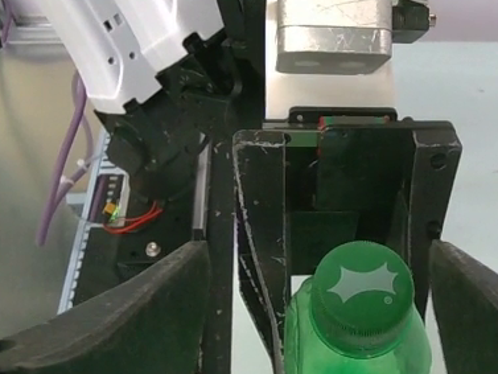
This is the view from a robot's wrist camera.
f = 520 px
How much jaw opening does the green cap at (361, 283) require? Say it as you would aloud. three centimetres
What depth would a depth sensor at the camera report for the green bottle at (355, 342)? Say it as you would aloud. fifteen centimetres
